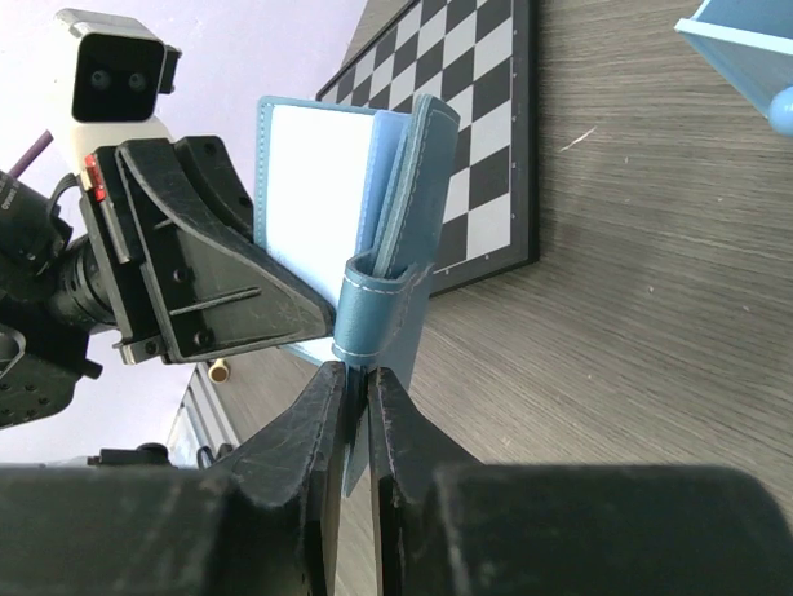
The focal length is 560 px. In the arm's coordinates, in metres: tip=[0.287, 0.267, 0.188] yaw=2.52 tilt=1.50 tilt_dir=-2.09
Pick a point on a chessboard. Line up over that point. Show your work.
Chessboard: pixel (453, 52)
Spot straight below the gripper: (685, 480)
Error right in the picture ≈ -0.059 m
Error up in the picture ≈ 0.344 m
Picture right, in the arm's axes = (cos(yaw), sin(yaw)) = (cos(2.52), sin(2.52)) = (-0.813, 0.582)
Picture up, in the arm's axes = (-sin(yaw), cos(yaw)) = (-0.582, -0.813)
Move = error right × picture right + error up × picture up = -0.059 × (-0.813, 0.582) + 0.344 × (-0.582, -0.813) = (-0.152, -0.314) m
Goal = tip + move = (0.287, 0.267) + (-0.152, -0.314) = (0.135, -0.047) m
Length of the move = √((-0.152)² + (-0.314)²) = 0.349 m
Lined up before moving (within 0.02 m)? 0.349 ≥ 0.02, so no
